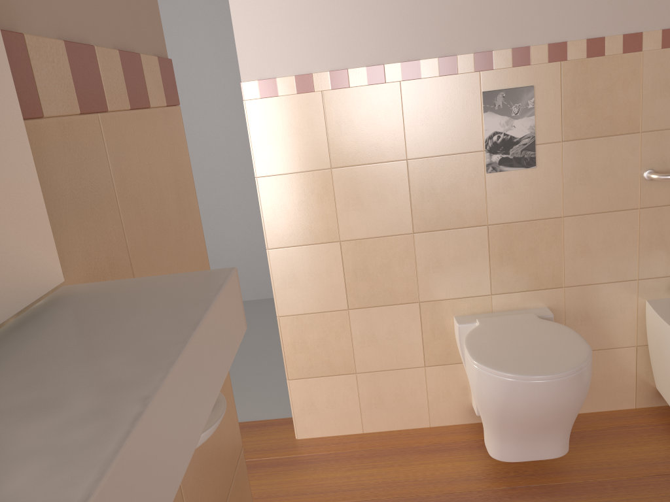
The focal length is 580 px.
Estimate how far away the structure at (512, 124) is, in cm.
199.0
